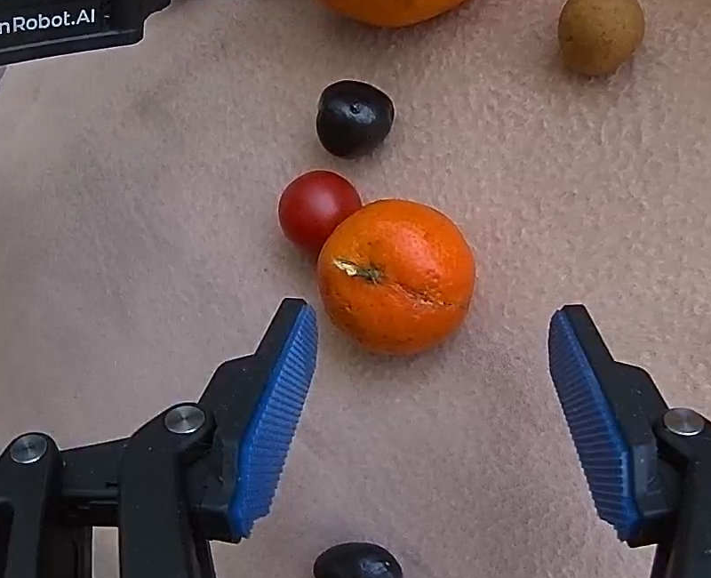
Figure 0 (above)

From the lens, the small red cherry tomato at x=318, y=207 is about 15.3cm away.
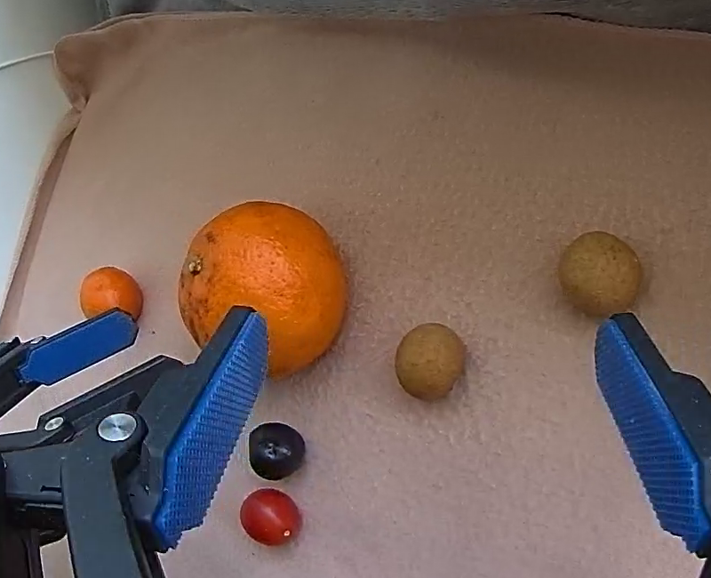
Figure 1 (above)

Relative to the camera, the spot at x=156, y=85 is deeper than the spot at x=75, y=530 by 26.6cm.
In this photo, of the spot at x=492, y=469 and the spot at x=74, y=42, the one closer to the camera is the spot at x=492, y=469.
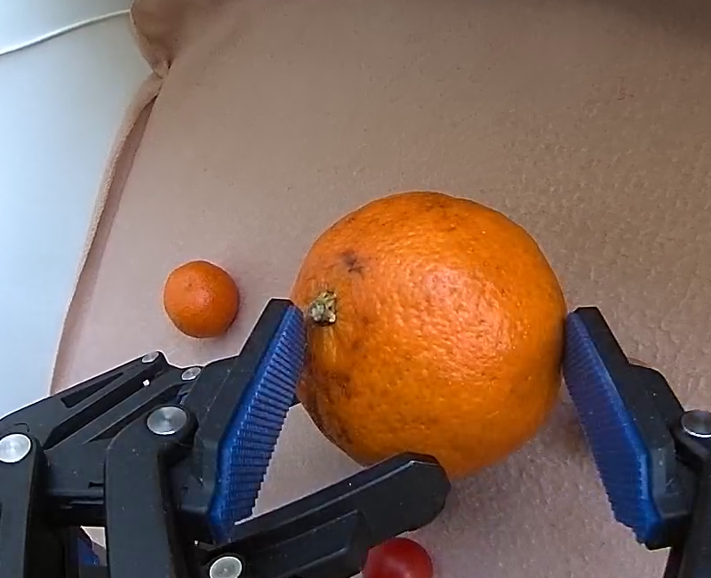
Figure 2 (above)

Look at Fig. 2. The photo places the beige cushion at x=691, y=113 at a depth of 14.3cm.
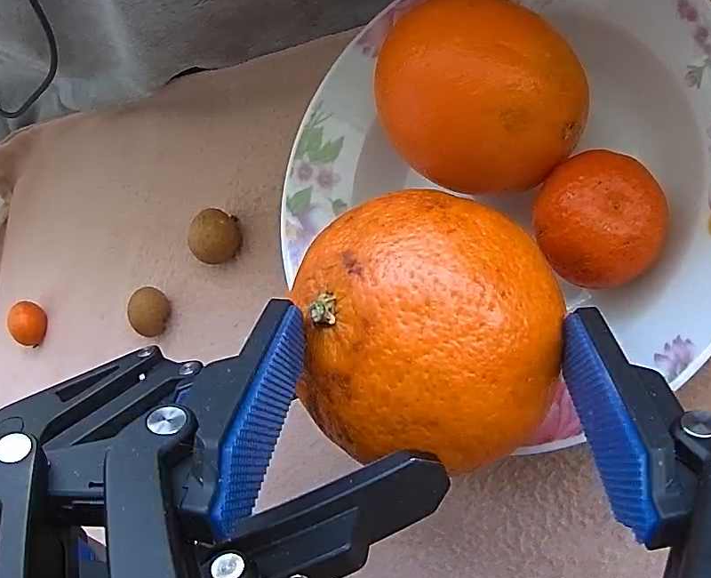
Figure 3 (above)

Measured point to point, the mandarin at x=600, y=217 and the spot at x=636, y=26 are 7.3cm apart.
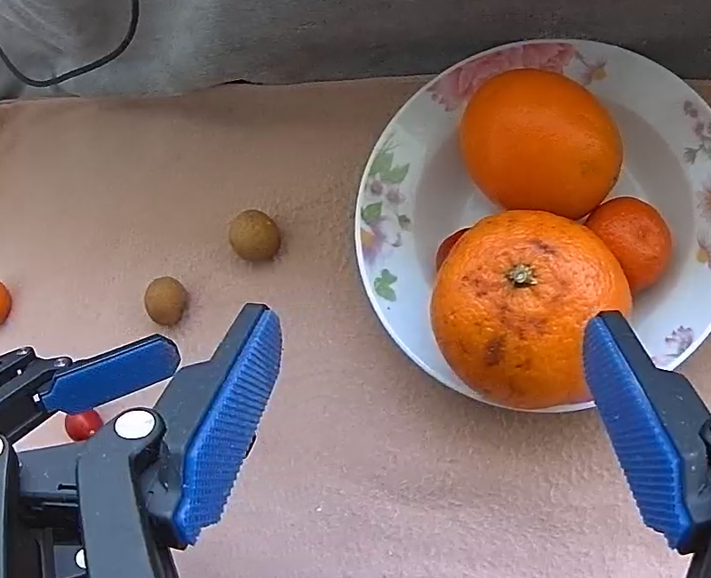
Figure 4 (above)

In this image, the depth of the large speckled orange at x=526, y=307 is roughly 16.8cm.
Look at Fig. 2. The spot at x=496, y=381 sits 10.8cm from the camera.
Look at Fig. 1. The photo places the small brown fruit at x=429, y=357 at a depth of 18.5cm.
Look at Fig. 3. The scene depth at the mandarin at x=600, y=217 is 13.6cm.
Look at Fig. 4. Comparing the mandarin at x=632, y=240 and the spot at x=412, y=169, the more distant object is the spot at x=412, y=169.
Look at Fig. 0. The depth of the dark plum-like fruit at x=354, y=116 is 15.3cm.
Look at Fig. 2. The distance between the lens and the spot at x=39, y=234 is 33.0cm.
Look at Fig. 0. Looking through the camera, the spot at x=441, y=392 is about 15.0cm away.
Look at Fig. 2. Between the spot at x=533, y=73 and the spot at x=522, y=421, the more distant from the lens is the spot at x=533, y=73.
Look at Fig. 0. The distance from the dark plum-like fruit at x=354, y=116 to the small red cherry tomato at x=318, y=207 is 2.8cm.
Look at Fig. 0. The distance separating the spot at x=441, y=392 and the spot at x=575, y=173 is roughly 7.1cm.
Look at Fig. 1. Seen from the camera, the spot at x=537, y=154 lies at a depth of 19.5cm.
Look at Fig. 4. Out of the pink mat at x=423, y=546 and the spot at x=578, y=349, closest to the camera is the spot at x=578, y=349.
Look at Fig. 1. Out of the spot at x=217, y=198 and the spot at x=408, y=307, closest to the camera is the spot at x=408, y=307.
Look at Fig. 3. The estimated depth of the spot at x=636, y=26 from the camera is 14.8cm.
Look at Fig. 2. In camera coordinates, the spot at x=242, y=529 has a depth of 10.0cm.
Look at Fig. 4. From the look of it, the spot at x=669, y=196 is 21.6cm from the camera.
